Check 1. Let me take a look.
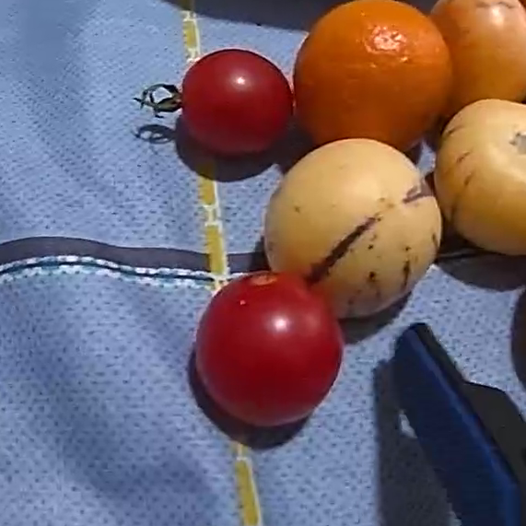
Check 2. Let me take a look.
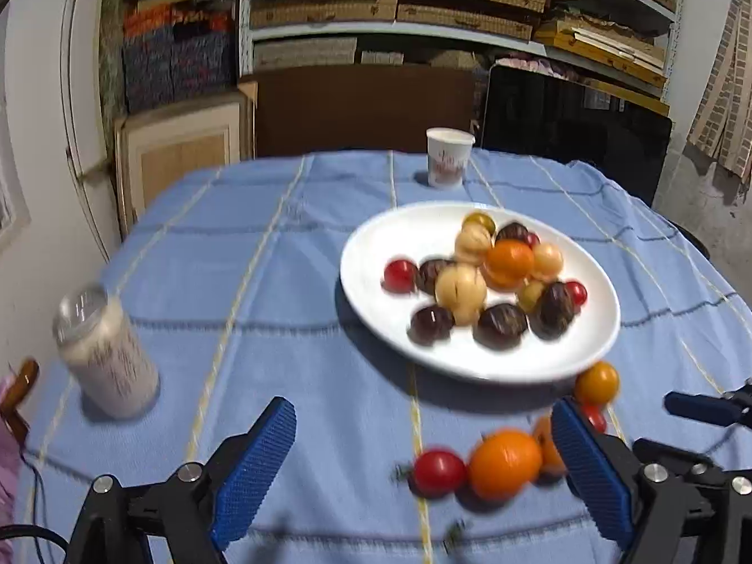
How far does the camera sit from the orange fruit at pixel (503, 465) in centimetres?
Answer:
16.7 cm
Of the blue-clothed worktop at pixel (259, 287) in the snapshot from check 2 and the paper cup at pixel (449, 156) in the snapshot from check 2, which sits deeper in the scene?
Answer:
The paper cup
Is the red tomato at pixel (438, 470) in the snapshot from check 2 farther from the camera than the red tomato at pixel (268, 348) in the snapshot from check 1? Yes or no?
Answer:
Yes
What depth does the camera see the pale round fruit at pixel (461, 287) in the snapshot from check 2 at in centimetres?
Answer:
25.9 cm
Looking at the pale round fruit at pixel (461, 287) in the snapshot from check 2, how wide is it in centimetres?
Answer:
4.2 cm
